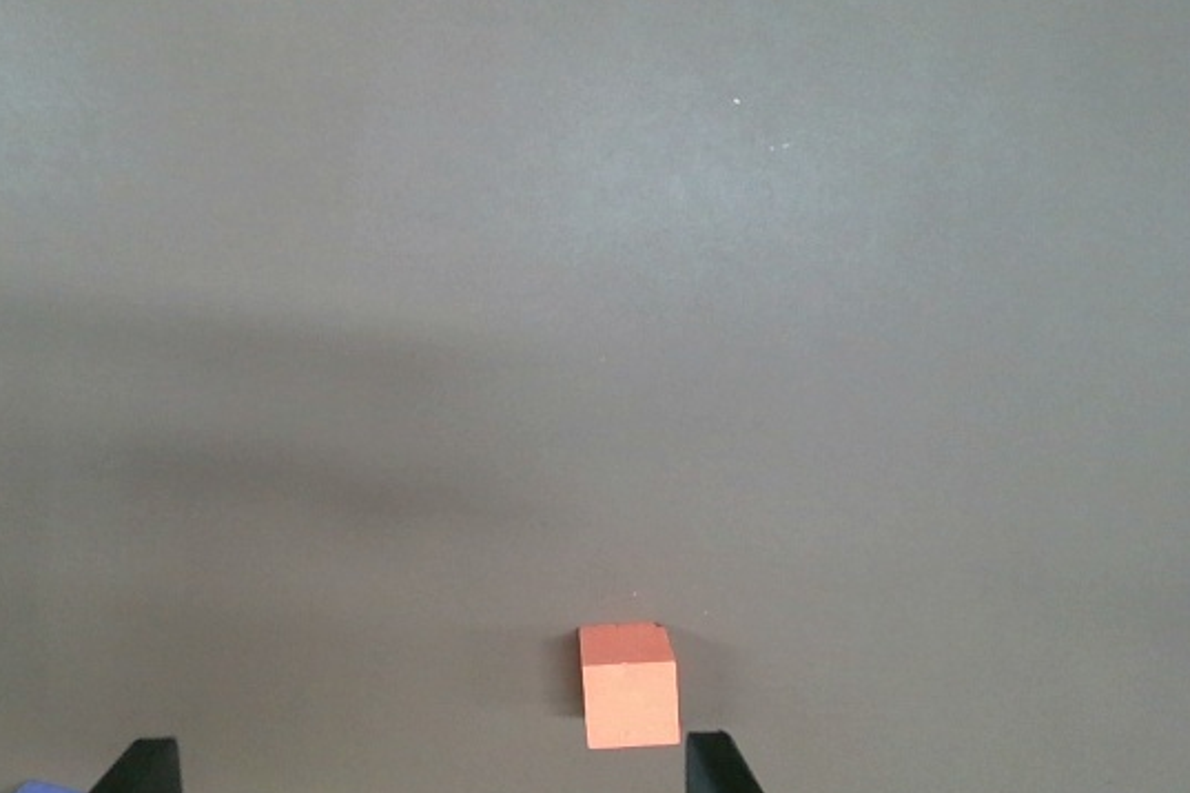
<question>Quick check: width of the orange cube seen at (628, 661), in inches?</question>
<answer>That'd be about 2 in.</answer>
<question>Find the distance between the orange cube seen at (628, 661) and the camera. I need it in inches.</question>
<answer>Depth: 22 in.</answer>
